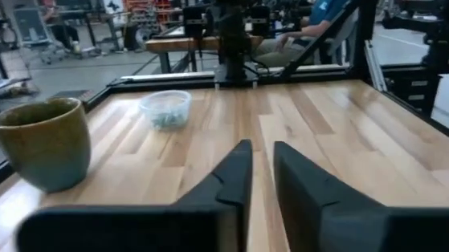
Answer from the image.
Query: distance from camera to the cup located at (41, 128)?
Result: Looks like 33.2 cm.
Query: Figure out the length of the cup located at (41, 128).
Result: Probably 13.7 cm.
